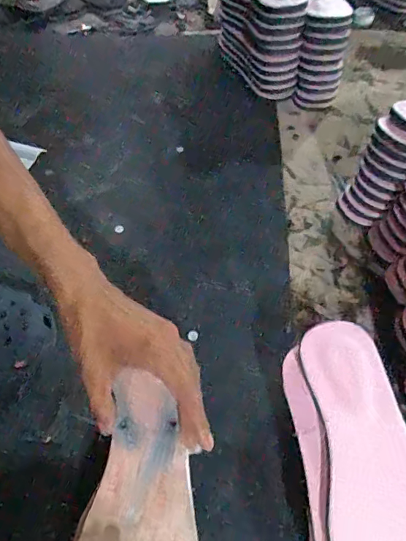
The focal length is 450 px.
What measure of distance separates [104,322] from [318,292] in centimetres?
31.8

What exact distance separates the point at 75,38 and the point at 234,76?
1.389 feet

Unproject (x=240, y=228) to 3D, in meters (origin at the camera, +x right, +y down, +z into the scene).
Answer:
(0.055, -0.063, 0.665)

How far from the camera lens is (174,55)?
3.228ft

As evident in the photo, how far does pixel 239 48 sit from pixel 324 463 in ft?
2.392

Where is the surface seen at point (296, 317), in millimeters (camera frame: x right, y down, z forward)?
(115, 57, 566)

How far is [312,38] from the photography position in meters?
0.710

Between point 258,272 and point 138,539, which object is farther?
point 258,272

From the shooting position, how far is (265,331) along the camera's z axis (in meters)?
0.564

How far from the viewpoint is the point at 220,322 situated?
574 millimetres

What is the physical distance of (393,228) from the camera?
59.6 cm

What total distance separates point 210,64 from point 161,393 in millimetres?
748

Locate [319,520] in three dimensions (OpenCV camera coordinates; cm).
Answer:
(9.6, 20.7, 39.1)

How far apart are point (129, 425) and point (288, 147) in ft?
1.720

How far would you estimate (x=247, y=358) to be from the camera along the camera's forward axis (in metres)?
0.545

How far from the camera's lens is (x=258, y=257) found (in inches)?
25.00

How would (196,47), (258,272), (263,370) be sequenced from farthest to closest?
(196,47) > (258,272) > (263,370)

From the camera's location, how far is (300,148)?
74.9cm

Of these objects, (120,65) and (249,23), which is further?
(120,65)

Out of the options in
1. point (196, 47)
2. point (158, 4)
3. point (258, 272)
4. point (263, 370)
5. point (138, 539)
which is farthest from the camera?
point (158, 4)

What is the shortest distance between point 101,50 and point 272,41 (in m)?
0.474

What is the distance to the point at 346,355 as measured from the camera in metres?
0.422

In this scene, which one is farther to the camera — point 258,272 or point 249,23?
point 249,23
